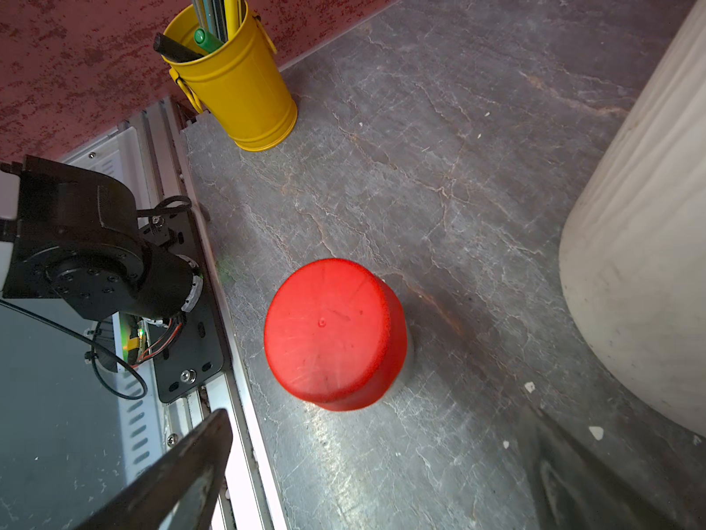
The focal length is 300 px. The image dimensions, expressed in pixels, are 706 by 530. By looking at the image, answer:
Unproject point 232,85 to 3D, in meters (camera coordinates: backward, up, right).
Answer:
(-0.307, 0.170, -0.121)

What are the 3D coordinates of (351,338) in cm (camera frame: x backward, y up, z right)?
(-13.7, -3.1, -0.1)

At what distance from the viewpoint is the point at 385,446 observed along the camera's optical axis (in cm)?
23.8

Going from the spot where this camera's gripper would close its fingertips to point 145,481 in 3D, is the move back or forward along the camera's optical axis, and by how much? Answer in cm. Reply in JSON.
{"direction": "back", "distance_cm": 2.6}

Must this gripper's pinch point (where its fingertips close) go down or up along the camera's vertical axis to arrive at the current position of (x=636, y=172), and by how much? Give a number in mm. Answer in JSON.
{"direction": "up", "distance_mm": 91}

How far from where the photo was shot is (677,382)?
0.154 meters

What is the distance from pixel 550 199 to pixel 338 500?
0.303m

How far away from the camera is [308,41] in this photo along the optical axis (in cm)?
49.3

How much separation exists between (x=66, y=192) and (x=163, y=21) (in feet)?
1.047

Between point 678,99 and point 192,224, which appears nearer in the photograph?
point 678,99

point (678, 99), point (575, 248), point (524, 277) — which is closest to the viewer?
point (678, 99)

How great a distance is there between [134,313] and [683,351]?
1.241 ft

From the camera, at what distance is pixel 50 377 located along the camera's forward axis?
338mm

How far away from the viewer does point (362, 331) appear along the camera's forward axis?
136 millimetres

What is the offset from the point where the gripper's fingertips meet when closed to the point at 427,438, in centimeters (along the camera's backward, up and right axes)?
(-13.6, -7.7, 5.2)

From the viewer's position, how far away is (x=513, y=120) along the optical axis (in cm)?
30.7

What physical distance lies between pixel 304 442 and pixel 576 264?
9.89 inches

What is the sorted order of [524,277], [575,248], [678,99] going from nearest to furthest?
1. [678,99]
2. [575,248]
3. [524,277]

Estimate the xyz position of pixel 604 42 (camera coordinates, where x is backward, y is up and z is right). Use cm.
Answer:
(-31.0, 23.3, 28.3)

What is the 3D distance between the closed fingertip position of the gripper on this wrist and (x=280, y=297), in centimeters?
8.0

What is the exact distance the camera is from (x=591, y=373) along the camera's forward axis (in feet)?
0.708

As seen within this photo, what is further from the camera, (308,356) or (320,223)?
(320,223)

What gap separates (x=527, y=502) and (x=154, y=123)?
0.602 metres

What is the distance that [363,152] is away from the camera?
343mm

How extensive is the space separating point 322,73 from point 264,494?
447 mm

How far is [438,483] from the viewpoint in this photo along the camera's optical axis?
220 millimetres
